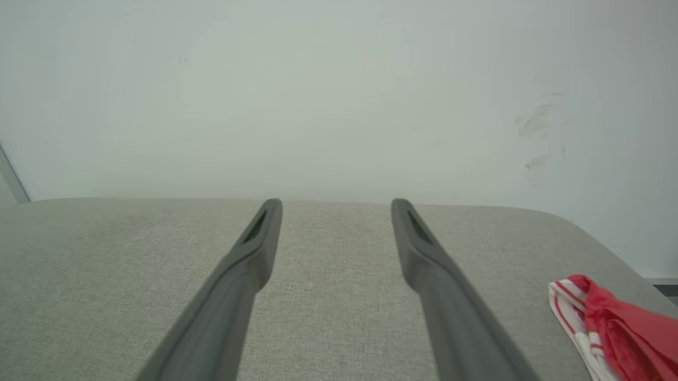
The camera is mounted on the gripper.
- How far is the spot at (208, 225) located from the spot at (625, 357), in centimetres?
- 47.2 cm
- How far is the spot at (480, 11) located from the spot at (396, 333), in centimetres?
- 56.2 cm
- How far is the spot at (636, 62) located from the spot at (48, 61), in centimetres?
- 127.0 cm
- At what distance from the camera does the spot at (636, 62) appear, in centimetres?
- 50.0 cm
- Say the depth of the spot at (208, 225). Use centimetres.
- 41.0 cm
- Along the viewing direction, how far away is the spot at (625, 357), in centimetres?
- 19.9 cm
